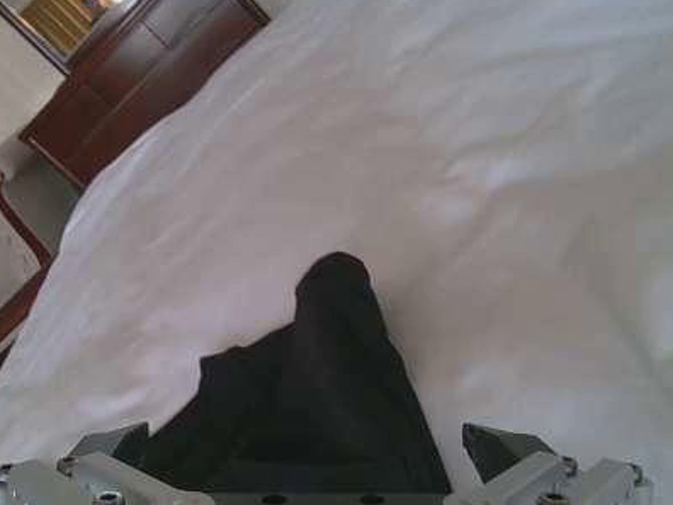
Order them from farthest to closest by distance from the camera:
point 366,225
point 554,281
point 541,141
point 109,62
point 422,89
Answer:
1. point 109,62
2. point 422,89
3. point 366,225
4. point 541,141
5. point 554,281

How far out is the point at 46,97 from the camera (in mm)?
3104

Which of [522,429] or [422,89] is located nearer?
[522,429]

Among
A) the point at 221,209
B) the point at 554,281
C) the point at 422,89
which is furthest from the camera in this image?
the point at 221,209

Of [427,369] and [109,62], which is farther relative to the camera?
[109,62]

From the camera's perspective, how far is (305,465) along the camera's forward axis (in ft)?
0.931

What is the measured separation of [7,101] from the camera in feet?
10.107

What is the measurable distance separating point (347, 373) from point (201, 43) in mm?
2628

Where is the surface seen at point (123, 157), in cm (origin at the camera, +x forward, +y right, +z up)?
(139.9, -45.6, 20.4)

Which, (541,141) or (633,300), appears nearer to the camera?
(633,300)

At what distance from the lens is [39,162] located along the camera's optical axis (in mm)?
2929

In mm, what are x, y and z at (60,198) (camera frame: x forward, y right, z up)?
(2976, -1270, 252)

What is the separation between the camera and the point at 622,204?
0.287 metres

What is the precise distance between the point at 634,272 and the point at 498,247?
77mm

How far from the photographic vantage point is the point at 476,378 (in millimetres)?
273

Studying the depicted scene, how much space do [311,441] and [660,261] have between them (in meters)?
0.161

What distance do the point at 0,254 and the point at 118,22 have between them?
139.6 cm

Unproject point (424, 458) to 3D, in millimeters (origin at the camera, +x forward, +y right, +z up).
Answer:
(246, 32, -76)

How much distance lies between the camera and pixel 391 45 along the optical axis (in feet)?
2.046

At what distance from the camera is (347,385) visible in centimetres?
29.3

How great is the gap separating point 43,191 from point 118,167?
172.1 cm

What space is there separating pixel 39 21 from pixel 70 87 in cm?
49.4

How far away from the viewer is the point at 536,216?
321 mm
